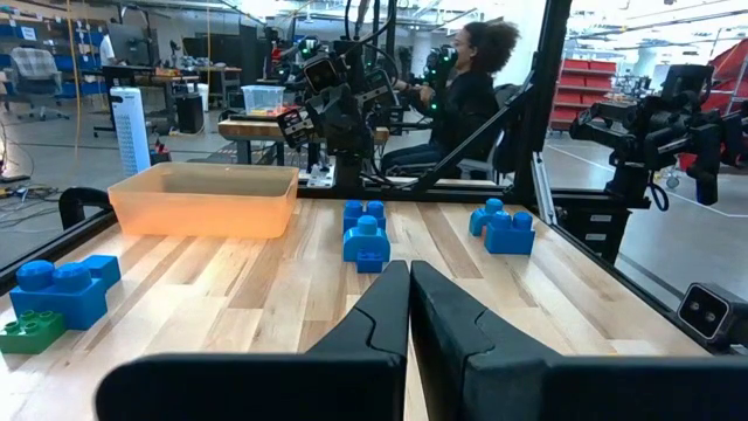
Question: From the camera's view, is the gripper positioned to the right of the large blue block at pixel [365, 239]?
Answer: Yes.

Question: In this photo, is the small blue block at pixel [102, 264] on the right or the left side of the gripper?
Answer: left

